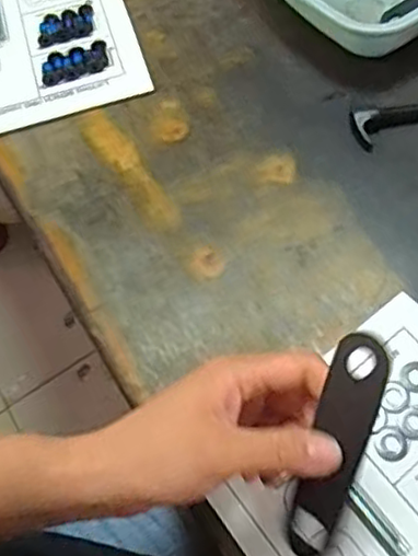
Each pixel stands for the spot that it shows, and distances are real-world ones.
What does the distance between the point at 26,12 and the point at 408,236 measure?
0.422 m

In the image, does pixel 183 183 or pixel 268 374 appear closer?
pixel 268 374

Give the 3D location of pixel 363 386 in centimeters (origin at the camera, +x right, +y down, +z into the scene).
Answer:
(7.4, 5.1, 33.6)

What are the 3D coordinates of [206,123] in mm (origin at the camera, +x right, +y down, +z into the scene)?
(-3, -132, 578)

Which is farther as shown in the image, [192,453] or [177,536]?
[177,536]

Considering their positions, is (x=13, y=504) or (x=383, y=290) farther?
(x=383, y=290)

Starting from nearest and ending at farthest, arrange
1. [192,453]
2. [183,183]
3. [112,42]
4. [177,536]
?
[192,453]
[177,536]
[183,183]
[112,42]

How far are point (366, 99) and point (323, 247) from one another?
15.1 cm

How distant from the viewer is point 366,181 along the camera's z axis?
1.763 ft

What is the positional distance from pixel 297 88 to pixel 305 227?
0.141 m

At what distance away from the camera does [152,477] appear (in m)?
0.334

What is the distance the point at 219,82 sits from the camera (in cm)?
59.8

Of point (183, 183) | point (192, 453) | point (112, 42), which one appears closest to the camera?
point (192, 453)

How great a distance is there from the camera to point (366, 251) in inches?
20.14

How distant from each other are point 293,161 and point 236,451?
0.287m

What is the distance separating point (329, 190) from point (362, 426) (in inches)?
9.60

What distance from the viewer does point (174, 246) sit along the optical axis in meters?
0.529

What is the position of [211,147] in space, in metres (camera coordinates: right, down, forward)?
(0.002, -0.109, 0.567)

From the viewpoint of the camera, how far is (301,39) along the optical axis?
61.0 centimetres

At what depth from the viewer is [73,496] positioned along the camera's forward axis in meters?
0.342

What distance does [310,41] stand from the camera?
0.608 metres

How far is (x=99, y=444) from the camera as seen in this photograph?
1.143 feet

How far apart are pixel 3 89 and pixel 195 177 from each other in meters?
0.200
